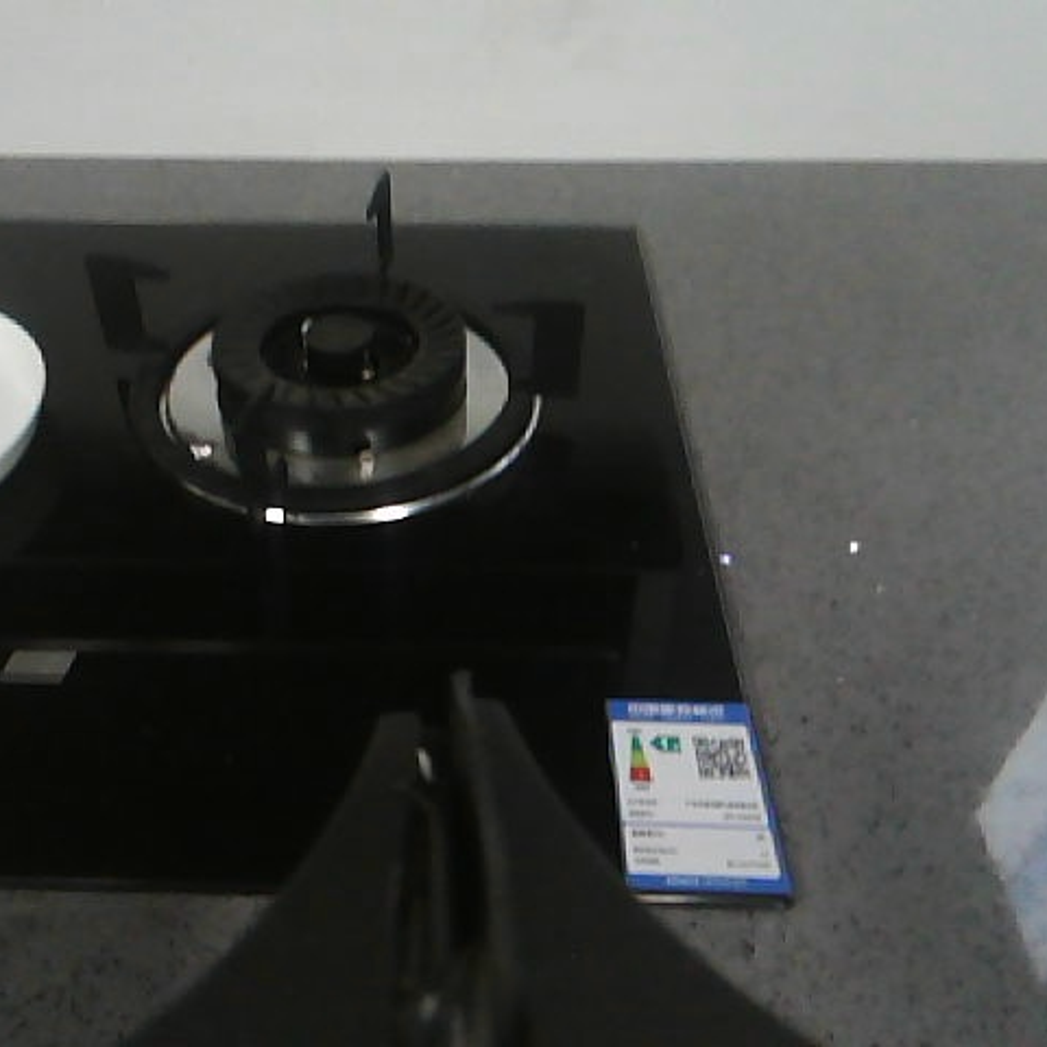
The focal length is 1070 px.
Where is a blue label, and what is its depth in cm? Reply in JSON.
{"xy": [694, 797], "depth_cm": 32.7}
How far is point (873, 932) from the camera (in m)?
0.304
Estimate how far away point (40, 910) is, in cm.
30.9
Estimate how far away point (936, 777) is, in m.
0.341
